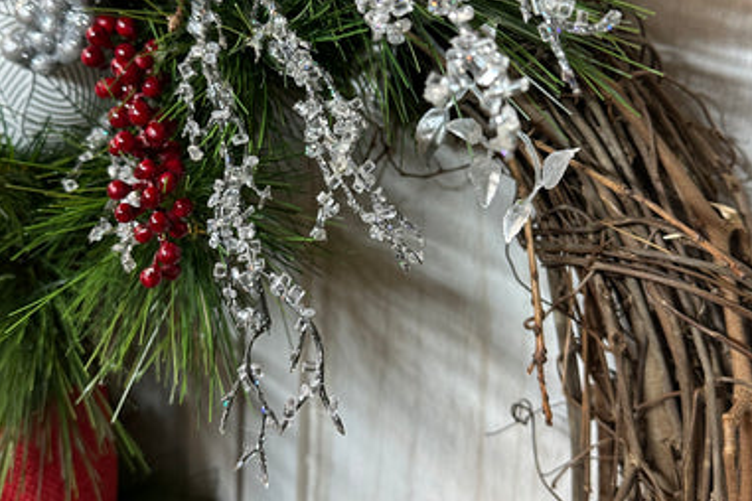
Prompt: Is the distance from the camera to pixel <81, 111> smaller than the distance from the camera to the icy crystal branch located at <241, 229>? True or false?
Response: False.

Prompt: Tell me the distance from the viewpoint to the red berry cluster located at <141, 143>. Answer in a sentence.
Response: The depth of the red berry cluster located at <141, 143> is 55.4 centimeters.

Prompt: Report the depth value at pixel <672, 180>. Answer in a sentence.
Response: The distance from the camera to pixel <672, 180> comes out to 55.1 centimeters.

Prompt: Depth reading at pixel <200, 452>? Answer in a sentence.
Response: Pixel <200, 452> lies at roughly 80.4 centimeters from the camera.

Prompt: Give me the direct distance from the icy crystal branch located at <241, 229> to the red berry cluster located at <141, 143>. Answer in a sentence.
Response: The straight-line distance between the icy crystal branch located at <241, 229> and the red berry cluster located at <141, 143> is 6.0 centimeters.

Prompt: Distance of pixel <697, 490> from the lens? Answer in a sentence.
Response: The estimated depth of pixel <697, 490> from the camera is 53.7 centimeters.

